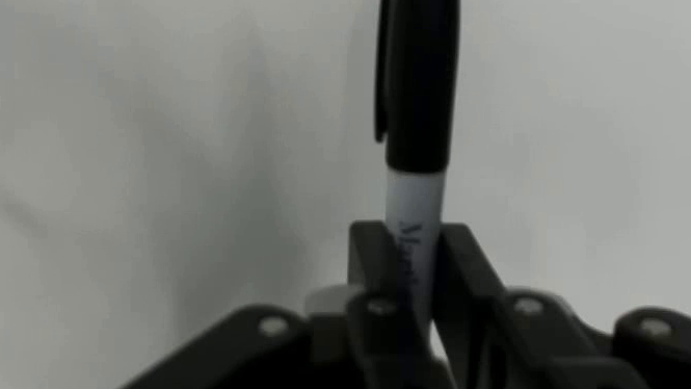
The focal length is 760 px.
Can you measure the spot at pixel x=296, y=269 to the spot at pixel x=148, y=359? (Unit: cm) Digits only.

6.2

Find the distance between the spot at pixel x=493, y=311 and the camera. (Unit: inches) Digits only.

5.2

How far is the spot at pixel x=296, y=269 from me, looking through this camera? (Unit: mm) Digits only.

260

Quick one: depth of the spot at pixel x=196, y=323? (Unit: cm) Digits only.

26.1

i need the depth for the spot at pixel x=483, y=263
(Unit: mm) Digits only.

151

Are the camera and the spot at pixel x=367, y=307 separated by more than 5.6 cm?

yes

